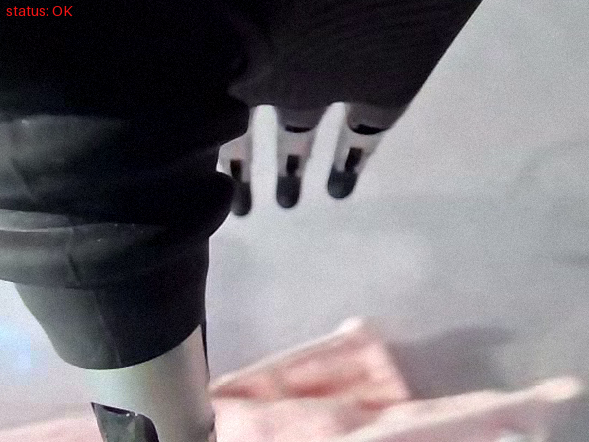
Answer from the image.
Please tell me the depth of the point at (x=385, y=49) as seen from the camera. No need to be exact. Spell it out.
Seven centimetres.
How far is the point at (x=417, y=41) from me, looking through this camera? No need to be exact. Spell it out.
Seven centimetres.
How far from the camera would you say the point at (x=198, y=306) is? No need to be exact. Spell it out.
Seven centimetres.
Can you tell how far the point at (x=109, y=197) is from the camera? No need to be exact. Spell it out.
Five centimetres.
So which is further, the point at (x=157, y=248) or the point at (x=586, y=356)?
The point at (x=586, y=356).
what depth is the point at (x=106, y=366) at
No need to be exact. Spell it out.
Six centimetres.
